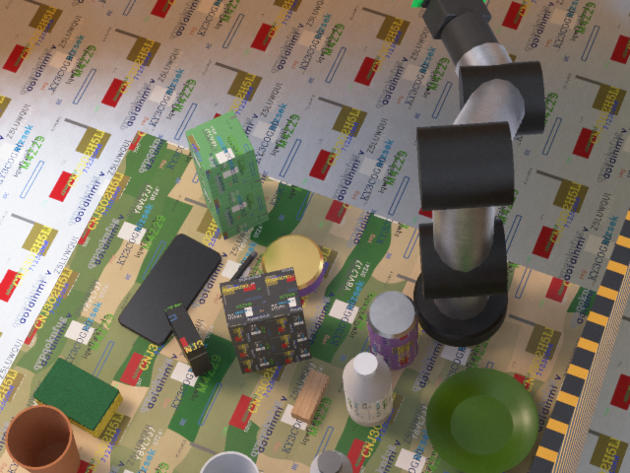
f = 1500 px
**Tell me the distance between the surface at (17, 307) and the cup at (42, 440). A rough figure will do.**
~4 ft

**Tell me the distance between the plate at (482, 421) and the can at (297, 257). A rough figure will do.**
~1 ft

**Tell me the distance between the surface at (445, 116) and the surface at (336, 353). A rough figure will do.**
~4 ft

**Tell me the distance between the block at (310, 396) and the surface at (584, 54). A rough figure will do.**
~5 ft

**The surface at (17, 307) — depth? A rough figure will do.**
Close to 10 ft.

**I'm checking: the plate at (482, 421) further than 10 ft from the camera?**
No

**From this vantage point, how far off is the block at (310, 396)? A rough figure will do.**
Looks like 7 ft.

